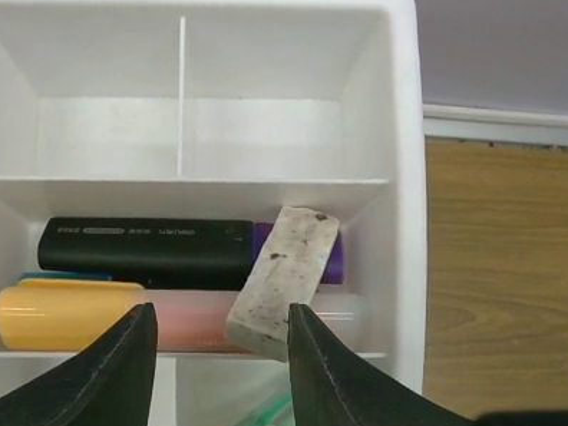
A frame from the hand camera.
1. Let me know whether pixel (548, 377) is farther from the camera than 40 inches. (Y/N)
N
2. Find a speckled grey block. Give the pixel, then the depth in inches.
(283, 281), 7 inches
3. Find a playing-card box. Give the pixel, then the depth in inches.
Can't see any playing-card box
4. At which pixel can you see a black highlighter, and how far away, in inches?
(147, 248), 7 inches
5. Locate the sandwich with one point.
Can't see any sandwich
